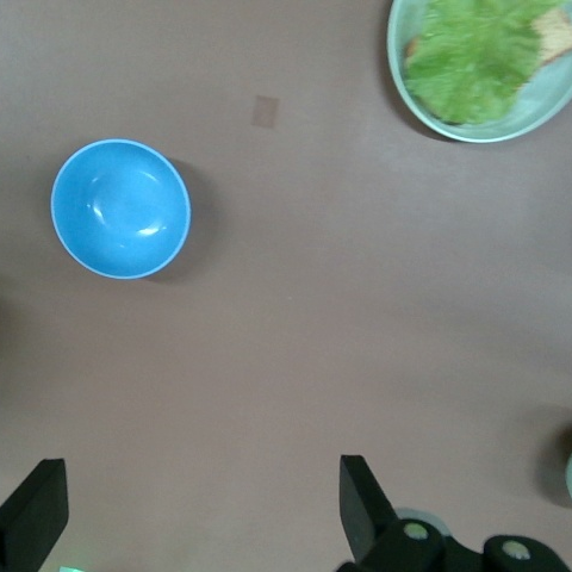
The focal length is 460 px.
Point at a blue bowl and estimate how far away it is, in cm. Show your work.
Pixel: (120, 207)
Opposite edges: (120, 140), (120, 278)
Size in pixels = 278 - 140 = 138 px
True size: about 13.6 cm
Distance from the camera = focal length * true size / size in pixels = 460 * 13.6 / 138 = 45.3 cm
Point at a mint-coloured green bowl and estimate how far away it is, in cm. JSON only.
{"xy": [558, 80], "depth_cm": 45.2}
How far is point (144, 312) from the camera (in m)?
0.534
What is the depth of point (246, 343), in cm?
54.3
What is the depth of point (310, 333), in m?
0.540
